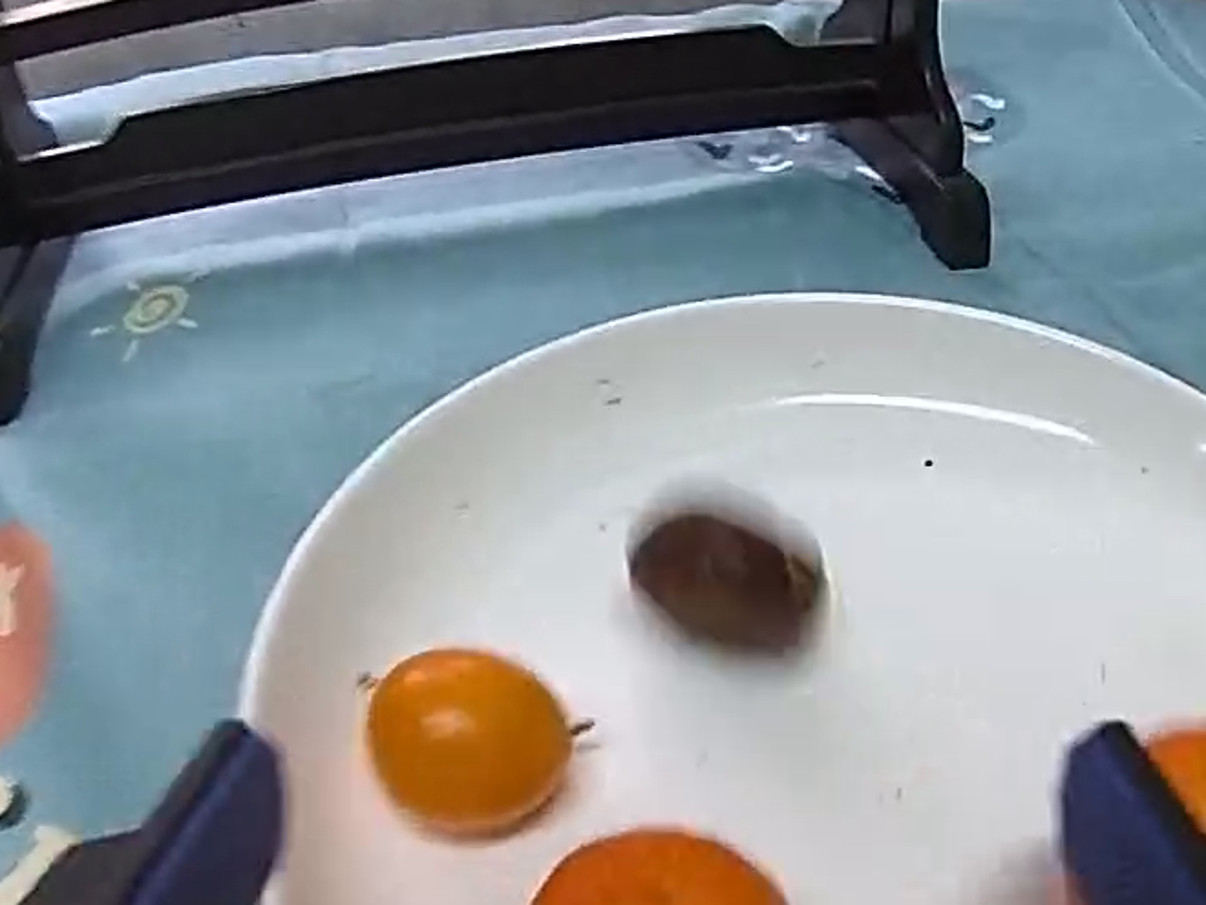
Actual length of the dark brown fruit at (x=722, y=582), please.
approx. 4.2 cm
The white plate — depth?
approx. 27.5 cm
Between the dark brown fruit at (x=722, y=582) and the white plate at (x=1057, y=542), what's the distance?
approx. 9.6 cm
